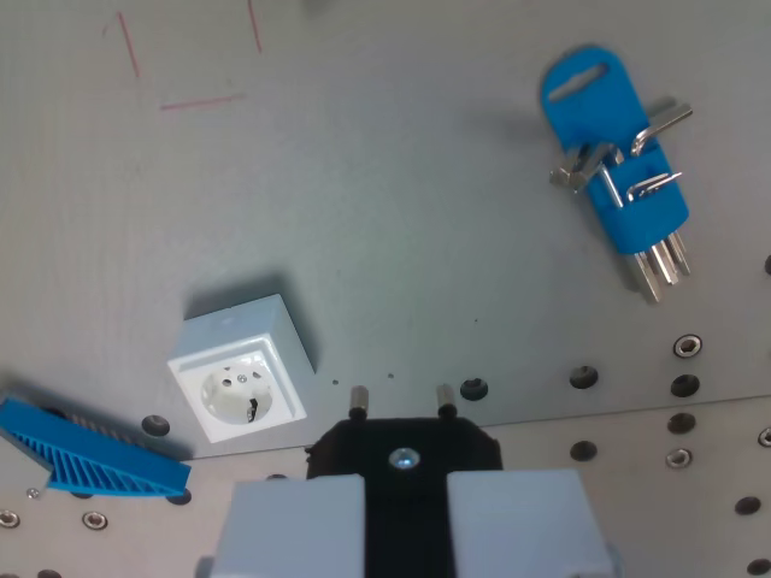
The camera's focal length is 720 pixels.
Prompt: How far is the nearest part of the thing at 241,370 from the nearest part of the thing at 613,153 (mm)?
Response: Approx. 168 mm.

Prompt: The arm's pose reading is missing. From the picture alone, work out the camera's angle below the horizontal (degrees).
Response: Approx. 62 deg.

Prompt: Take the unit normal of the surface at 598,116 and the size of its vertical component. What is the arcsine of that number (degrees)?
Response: Approx. 82 deg.

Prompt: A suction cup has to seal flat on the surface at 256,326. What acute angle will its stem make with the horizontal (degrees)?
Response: Approx. 3 deg.

